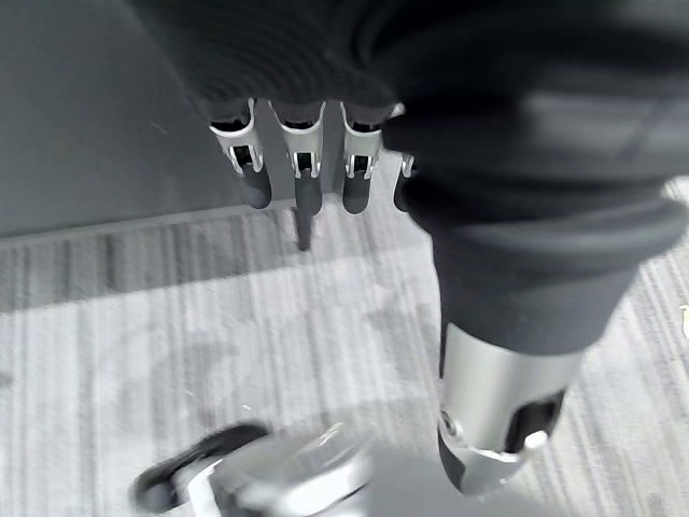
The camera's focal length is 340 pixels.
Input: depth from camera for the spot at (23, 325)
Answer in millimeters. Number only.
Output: 561
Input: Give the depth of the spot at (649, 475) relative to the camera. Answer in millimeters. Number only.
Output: 599
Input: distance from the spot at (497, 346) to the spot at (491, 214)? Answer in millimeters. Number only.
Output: 31
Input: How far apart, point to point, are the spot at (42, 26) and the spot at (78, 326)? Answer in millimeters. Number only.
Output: 567
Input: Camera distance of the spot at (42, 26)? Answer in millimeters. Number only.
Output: 142
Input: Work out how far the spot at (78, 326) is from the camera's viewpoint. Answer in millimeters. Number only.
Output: 566
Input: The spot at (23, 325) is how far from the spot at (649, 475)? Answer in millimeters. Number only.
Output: 1117
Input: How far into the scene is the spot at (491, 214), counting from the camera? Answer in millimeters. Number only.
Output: 62
